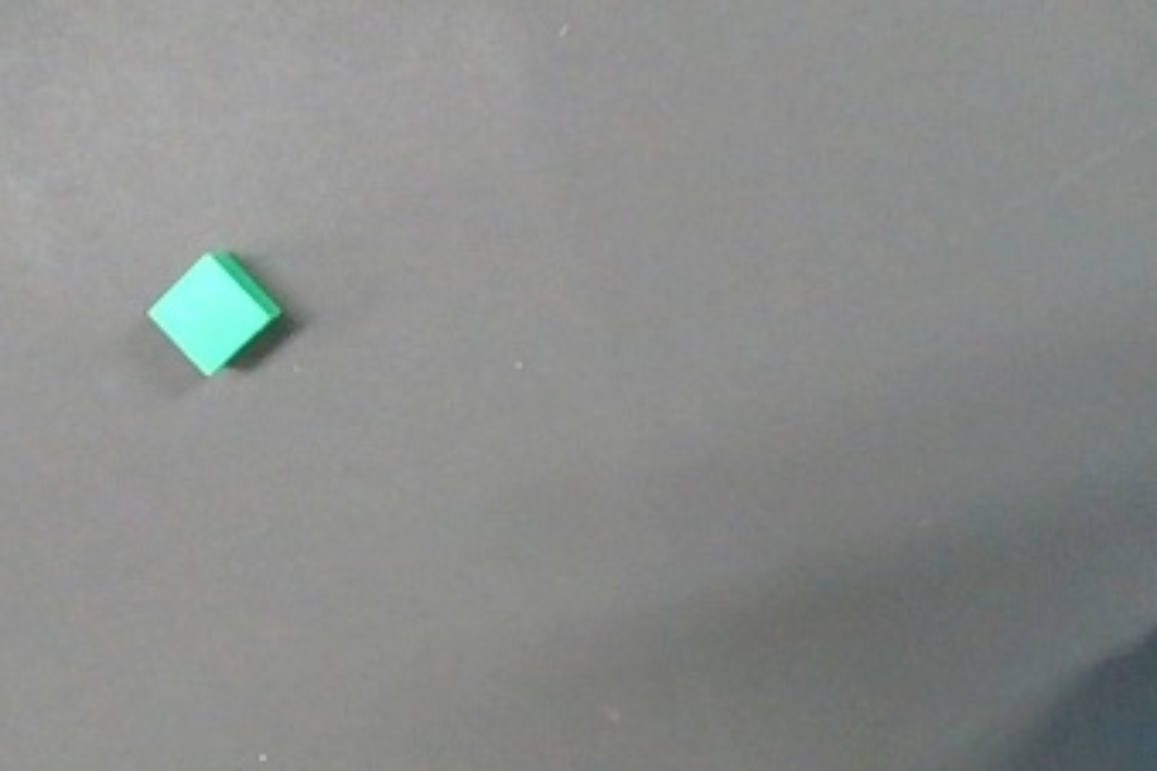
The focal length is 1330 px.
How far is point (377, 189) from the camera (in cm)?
55.5
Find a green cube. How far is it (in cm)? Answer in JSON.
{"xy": [216, 308], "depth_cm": 54.9}
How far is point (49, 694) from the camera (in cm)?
60.6
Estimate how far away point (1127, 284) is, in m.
0.549
